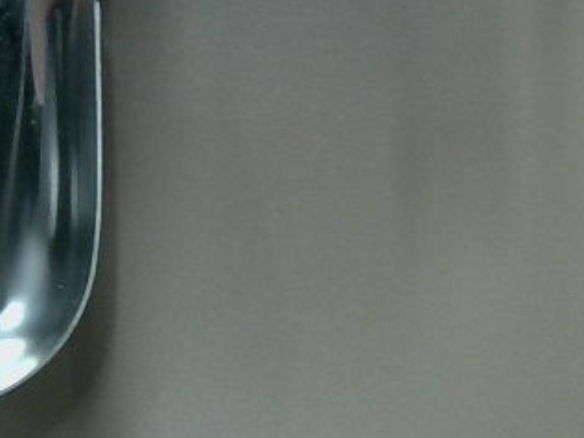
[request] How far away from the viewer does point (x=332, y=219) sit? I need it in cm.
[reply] ~26.6 cm.
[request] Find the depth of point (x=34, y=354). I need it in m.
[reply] ~0.227 m.
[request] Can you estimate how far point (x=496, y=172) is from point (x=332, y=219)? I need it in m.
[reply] ~0.052 m.
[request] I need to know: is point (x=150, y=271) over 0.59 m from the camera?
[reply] No.
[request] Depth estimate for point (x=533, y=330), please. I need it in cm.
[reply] ~27.1 cm.
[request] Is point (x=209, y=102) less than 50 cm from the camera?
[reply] Yes.
